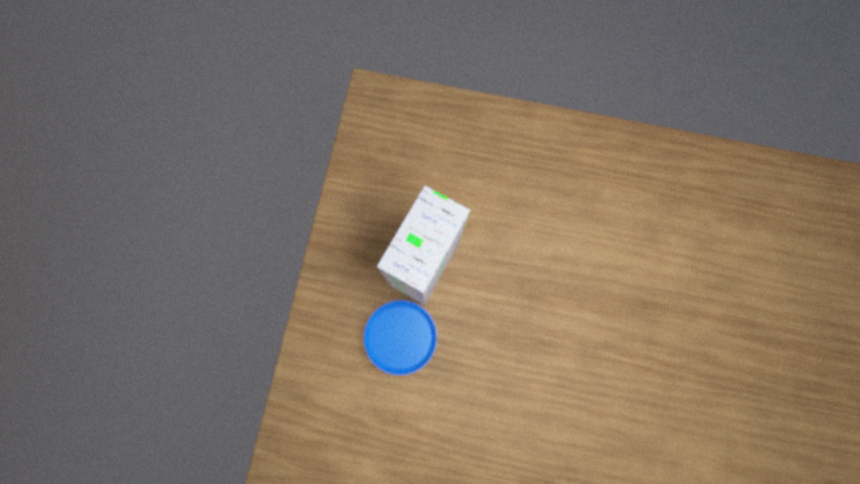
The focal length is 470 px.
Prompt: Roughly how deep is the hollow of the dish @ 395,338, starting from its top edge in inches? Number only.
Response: 0.5

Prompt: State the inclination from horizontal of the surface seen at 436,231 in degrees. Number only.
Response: 0

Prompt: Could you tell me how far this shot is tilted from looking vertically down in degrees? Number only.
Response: 11

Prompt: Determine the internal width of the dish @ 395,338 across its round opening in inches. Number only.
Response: 3.8

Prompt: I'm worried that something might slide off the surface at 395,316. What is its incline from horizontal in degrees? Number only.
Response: 0

